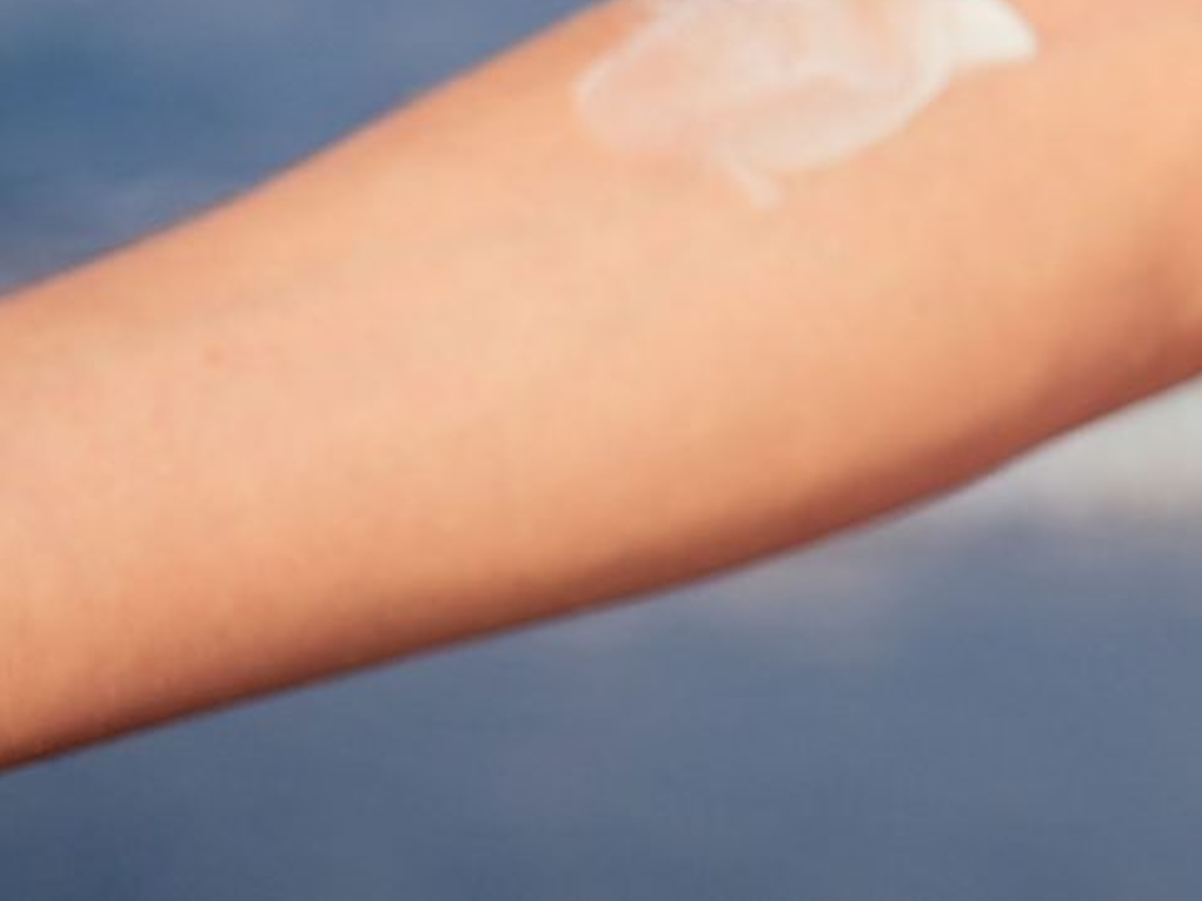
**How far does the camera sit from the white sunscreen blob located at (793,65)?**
about 0.67 m

